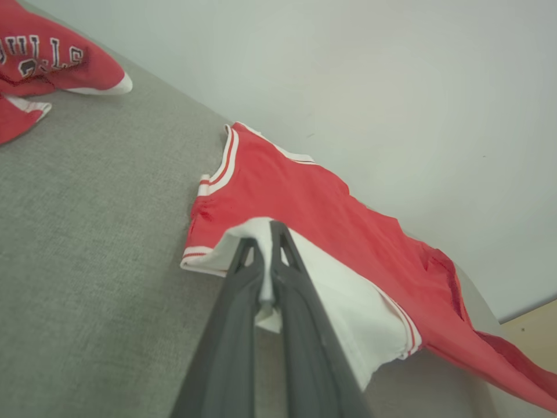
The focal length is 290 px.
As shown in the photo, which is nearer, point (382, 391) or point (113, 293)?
point (113, 293)

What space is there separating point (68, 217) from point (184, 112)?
0.670 ft

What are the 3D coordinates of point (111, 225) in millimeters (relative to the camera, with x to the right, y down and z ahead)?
(-104, 10, 169)

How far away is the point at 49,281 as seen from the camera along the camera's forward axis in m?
0.13

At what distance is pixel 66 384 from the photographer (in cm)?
11.6

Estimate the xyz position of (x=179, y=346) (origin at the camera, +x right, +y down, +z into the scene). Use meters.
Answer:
(-0.055, 0.076, 0.154)

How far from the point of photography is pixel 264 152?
345 millimetres

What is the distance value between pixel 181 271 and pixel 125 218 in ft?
0.17

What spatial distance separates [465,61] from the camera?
553mm

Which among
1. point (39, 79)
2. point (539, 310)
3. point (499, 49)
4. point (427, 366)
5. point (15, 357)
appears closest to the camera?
point (15, 357)

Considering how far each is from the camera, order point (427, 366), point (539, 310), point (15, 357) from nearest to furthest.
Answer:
point (15, 357), point (427, 366), point (539, 310)

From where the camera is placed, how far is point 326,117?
59.6 centimetres

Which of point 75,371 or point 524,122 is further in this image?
point 524,122

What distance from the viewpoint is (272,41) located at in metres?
0.49

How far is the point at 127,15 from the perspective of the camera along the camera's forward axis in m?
0.44

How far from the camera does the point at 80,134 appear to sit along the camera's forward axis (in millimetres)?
197

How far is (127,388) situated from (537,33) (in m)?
0.81

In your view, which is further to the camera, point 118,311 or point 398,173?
point 398,173

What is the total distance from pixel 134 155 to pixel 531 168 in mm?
922

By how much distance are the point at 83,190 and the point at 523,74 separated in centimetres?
78.8

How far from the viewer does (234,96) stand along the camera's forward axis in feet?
1.79

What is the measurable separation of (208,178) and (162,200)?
0.06 meters

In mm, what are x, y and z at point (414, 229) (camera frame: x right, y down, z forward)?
(386, 58, 844)
